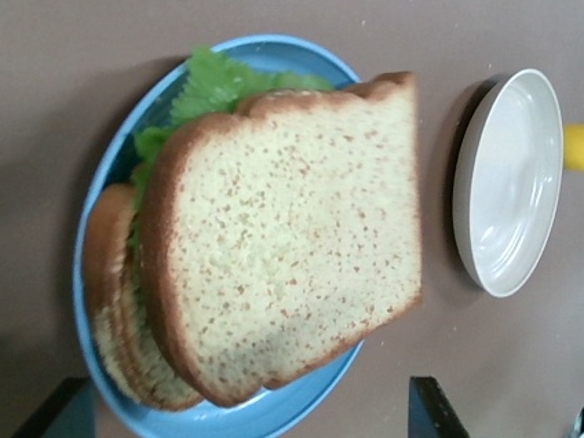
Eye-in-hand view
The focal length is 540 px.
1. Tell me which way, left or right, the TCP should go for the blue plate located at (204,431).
From what I can see, left.
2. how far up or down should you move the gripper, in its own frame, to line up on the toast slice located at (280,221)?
You'd move 2 in up.
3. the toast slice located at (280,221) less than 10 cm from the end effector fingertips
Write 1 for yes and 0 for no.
1
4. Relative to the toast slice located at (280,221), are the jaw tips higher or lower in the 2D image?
In the 2D image, the jaw tips appear lower than the toast slice located at (280,221).
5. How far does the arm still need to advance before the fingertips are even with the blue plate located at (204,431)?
Around 3 in to go.
